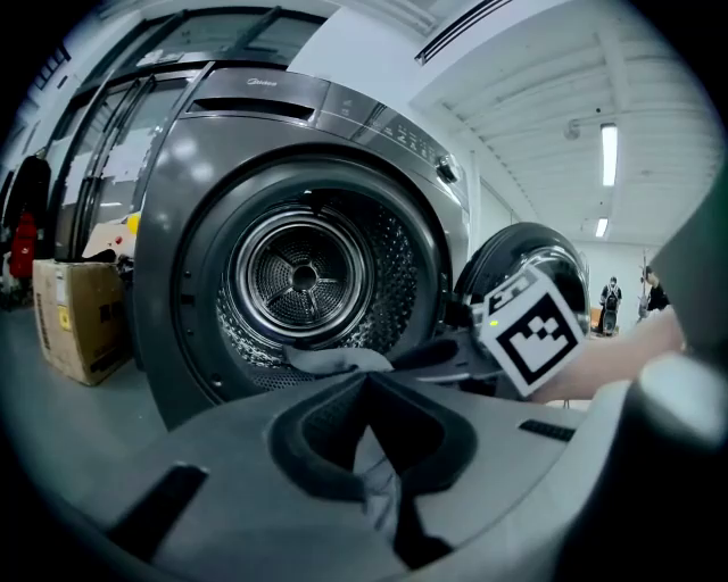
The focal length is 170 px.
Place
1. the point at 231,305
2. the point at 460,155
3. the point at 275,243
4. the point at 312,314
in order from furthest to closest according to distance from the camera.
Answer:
the point at 460,155
the point at 312,314
the point at 275,243
the point at 231,305

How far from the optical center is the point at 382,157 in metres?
0.22

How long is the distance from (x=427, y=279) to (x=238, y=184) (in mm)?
353

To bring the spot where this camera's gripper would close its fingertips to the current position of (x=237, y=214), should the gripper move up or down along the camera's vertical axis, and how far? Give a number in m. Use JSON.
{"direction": "up", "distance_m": 0.144}

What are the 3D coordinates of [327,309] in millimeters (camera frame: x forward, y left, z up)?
(725, 162, -89)

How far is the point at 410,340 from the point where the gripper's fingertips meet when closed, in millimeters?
285

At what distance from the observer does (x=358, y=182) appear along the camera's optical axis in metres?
0.23

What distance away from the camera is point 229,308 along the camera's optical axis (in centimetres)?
50.1

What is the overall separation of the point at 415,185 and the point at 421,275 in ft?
0.59

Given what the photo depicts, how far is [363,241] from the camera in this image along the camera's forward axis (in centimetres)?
70.1

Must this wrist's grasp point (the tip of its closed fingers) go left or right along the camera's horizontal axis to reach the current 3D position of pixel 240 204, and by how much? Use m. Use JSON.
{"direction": "left", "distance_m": 0.157}

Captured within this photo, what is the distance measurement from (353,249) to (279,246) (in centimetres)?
30.1

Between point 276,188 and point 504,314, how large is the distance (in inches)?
10.58

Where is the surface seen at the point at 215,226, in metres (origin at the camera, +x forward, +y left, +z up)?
(0.157, 0.175, 0.074)

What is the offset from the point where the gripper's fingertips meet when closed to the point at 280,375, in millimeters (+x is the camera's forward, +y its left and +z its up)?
(149, 152, -95)

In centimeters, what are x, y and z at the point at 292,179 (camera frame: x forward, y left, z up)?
(19.0, 9.3, 14.3)

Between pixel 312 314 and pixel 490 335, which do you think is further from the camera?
pixel 312 314

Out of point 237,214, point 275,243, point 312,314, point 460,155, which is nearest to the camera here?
point 237,214

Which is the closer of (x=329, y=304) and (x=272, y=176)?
(x=272, y=176)

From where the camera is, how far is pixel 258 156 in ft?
0.51

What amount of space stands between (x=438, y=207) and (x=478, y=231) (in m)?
2.07

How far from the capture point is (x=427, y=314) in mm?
352

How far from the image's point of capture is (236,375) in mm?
189

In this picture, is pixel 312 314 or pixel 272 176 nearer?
pixel 272 176

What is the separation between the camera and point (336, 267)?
0.72 m

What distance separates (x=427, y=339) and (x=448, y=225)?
0.24 meters

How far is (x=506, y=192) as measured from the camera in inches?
93.67
